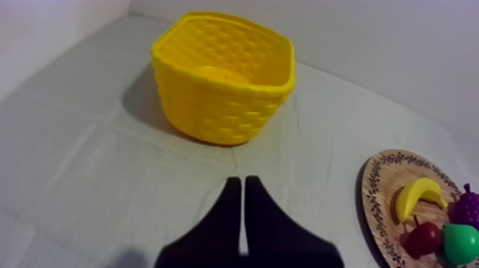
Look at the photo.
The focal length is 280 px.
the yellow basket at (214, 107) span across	18 cm
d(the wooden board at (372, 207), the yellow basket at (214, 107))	27 cm
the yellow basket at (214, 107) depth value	33 cm
